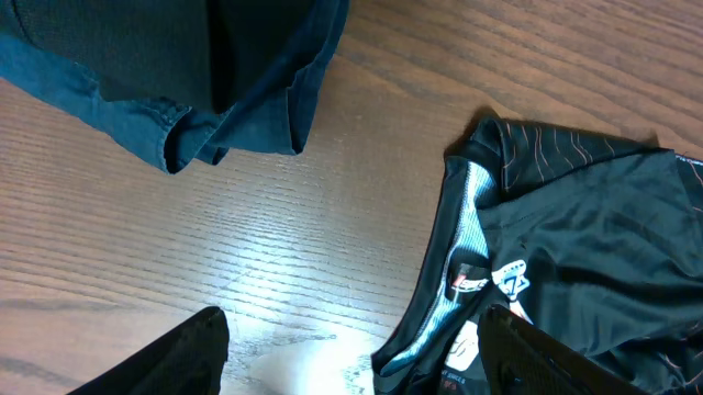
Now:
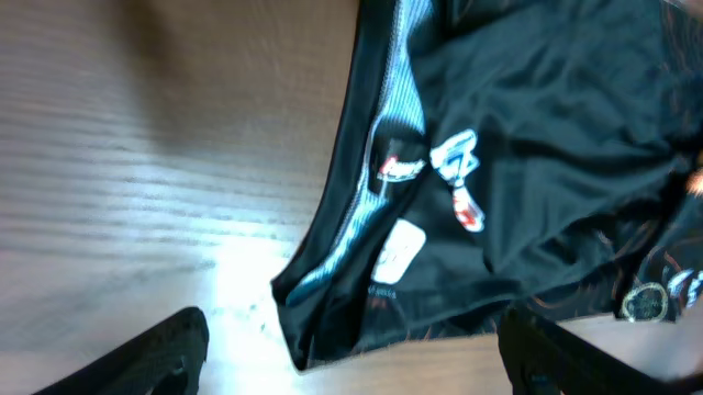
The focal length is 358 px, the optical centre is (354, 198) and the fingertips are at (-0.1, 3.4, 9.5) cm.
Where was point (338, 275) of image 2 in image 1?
[420, 358]
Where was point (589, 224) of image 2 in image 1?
[651, 346]
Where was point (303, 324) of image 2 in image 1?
[392, 392]
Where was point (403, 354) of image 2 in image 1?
out of view
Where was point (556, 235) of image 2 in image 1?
[610, 350]
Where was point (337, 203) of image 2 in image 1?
[422, 303]
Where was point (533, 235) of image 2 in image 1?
[582, 346]
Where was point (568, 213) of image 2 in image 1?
[622, 332]
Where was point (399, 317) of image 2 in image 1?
out of view
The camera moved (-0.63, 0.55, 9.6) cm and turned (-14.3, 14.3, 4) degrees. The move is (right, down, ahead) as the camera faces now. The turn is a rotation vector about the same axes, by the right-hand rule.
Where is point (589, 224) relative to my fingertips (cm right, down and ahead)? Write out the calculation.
In image 1: (651, 346)
Lens distortion: small
Corrected for the turn = (651, 346) rotated by (14.3, -14.3, -4) degrees = (517, 222)
Parallax in x = 517 - 589 = -72 px
Pixels from centre = 517 - 354 = 163 px
Depth = (focal length * move right - pixels from centre * move ahead) / parallax = (358 * (-0.63) - 163 * 9.6) / (-72) = (-225.54 - 1564.8) / (-72) = -1790.34 / (-72) = 24.9 cm
Right of the camera ≈ 16.5 cm
Down from the camera ≈ 1.8 cm
Offset = (right, down, depth) - fingertips = (16.5, 1.8, 24.9) - (-0.1, 3.4, 9.5) = (16.6, -1.6, 15.4) cm
Between the fingers? no
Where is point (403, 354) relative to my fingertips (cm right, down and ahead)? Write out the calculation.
In image 1: out of view, so can't triangulate
Estimated depth ≈ 25.9 cm
Right of the camera = (x - centre x) * depth / focal length = (403 - 354) * 25.9 / 358 = 3.5 cm
Down from the camera = (y - centre y) * depth / focal length = (354 - 198) * 25.9 / 358 = 11.3 cm
Offset = (right, down, depth) - fingertips = (3.5, 11.3, 25.9) - (-0.1, 3.4, 9.5) = (3.6, 7.9, 16.4) cm
Between the fingers? no
